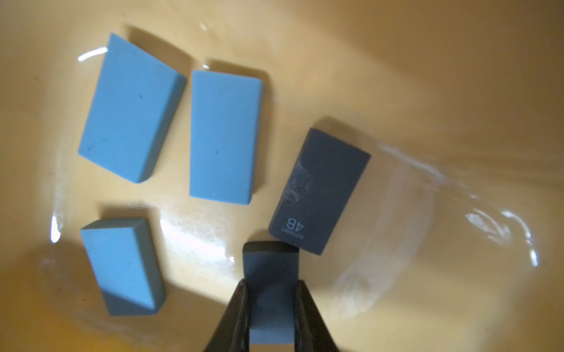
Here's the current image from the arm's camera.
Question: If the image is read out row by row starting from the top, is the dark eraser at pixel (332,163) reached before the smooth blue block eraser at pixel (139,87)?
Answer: No.

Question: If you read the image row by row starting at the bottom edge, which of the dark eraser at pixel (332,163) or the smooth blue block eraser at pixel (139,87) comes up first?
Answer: The dark eraser.

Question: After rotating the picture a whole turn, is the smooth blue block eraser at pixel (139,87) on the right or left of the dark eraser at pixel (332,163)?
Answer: Left.

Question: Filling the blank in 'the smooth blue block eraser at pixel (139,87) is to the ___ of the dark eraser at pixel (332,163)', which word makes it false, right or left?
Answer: Right.

